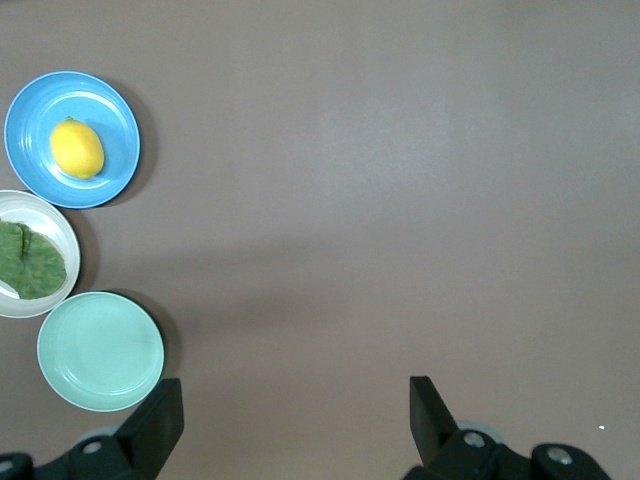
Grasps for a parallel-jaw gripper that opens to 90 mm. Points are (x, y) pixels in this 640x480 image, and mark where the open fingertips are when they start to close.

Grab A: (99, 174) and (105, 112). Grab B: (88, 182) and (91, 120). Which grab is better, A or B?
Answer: B

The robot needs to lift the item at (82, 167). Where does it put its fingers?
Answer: [[80, 180], [84, 118]]

